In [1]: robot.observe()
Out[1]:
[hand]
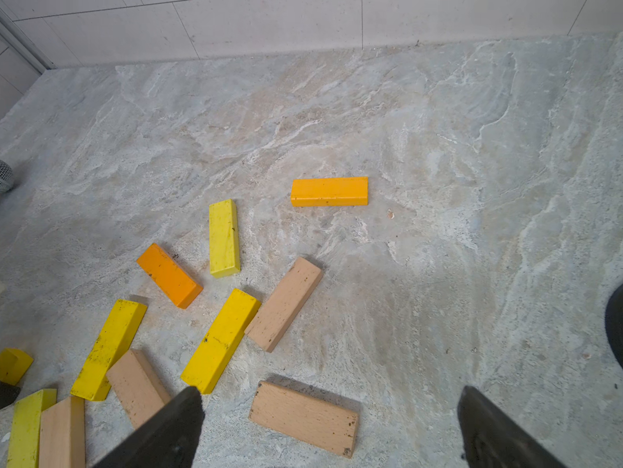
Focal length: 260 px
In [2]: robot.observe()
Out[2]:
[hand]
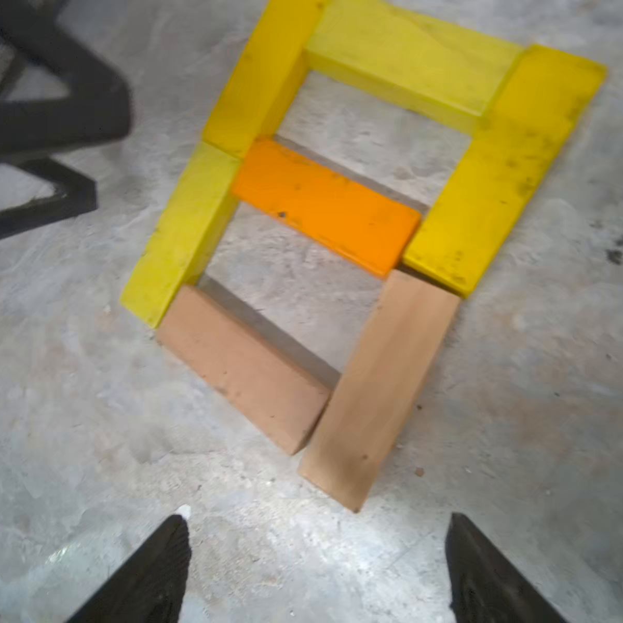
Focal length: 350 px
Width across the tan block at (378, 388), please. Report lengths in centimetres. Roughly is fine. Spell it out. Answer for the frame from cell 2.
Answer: three centimetres
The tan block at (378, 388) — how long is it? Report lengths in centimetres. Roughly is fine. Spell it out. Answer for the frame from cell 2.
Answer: nine centimetres
